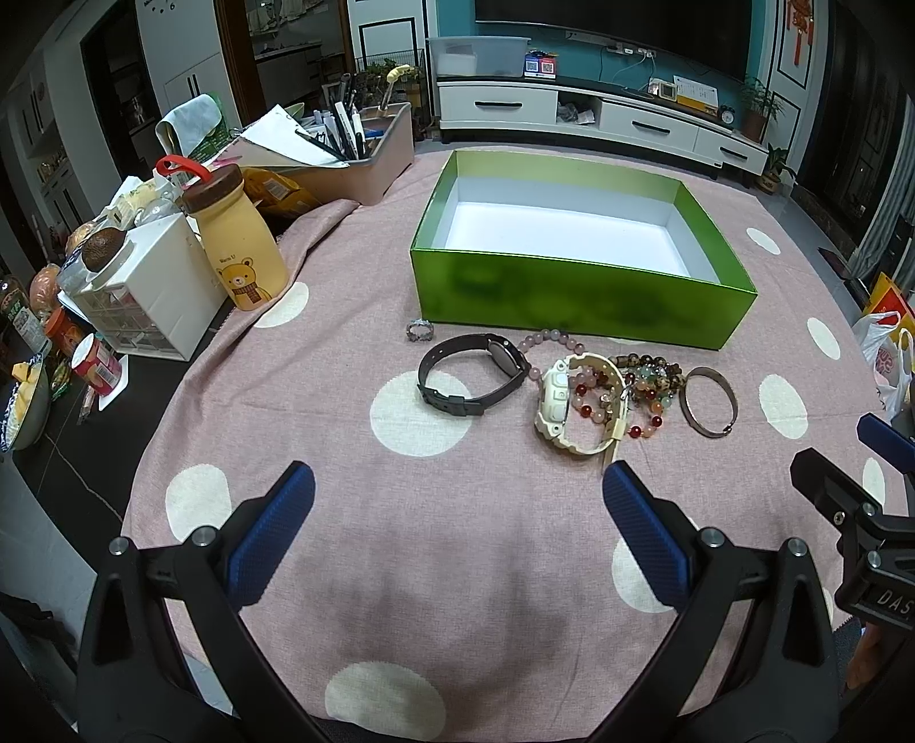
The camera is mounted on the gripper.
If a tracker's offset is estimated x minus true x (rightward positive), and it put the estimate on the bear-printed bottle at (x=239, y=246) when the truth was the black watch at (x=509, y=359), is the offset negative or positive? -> negative
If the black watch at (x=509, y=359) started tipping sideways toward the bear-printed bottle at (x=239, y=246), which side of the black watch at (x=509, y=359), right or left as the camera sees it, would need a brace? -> left
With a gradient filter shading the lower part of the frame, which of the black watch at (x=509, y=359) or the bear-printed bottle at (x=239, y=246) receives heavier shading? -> the black watch
